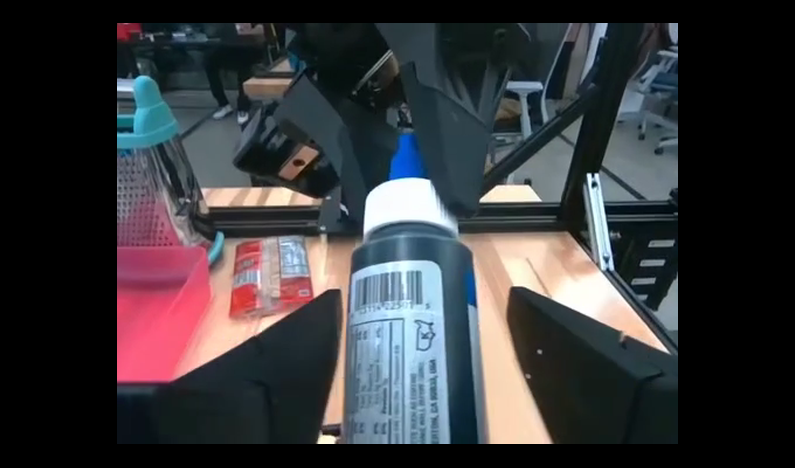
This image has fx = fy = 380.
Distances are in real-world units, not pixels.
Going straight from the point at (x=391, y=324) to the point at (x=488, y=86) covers 0.094 metres.
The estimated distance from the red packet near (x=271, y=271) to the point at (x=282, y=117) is 0.406 metres.
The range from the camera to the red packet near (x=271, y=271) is 0.528 metres.
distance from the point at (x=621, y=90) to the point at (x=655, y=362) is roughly 0.586 metres
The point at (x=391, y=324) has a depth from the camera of 0.082 metres.
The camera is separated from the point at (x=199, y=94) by 4.496 metres.
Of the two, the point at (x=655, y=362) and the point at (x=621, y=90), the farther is the point at (x=621, y=90).
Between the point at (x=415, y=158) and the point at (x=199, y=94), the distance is 5.242 metres.
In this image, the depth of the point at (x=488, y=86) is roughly 0.133 metres.
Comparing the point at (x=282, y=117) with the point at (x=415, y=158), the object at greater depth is the point at (x=282, y=117).
